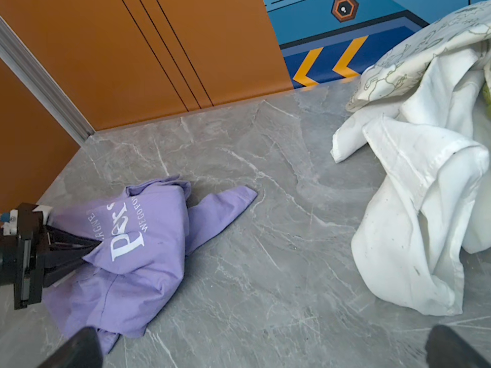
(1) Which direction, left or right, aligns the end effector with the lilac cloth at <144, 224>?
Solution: Left
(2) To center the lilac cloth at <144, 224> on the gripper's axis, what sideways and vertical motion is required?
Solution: Left: 15.3 cm, then down: 20.0 cm
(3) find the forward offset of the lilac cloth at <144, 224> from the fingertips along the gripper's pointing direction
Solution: Roughly 30.1 cm
